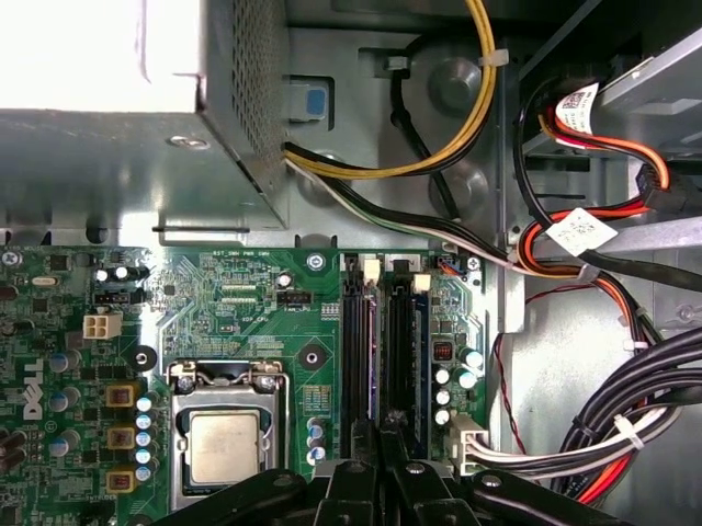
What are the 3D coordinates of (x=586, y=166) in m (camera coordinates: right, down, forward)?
(0.116, -0.051, 0.211)

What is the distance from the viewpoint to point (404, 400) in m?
0.19

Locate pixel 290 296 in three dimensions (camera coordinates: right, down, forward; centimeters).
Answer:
(-2.6, 1.2, 19.3)

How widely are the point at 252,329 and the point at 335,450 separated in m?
0.07

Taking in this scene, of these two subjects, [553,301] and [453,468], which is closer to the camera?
[453,468]

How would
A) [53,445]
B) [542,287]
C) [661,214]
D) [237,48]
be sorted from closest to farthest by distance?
1. [237,48]
2. [661,214]
3. [53,445]
4. [542,287]

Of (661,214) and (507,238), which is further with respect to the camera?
(507,238)

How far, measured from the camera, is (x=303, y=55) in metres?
0.21

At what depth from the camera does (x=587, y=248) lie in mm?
136

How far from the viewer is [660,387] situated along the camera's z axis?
147 mm

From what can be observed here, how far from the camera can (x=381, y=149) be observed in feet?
0.69

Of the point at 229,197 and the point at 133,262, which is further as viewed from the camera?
the point at 133,262

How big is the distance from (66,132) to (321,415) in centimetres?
16.1

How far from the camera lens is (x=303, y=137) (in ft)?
0.68

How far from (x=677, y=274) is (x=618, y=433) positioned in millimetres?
59

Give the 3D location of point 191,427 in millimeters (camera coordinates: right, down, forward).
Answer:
(-68, 68, 186)

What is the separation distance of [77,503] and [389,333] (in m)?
0.15

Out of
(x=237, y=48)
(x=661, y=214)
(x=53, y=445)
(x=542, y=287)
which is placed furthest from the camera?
(x=542, y=287)

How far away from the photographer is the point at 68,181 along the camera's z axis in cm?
10.0

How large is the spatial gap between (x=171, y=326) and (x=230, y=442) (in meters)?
0.06

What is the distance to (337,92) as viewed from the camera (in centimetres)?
20.9

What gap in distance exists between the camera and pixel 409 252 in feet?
0.66

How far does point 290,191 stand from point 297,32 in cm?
7.7
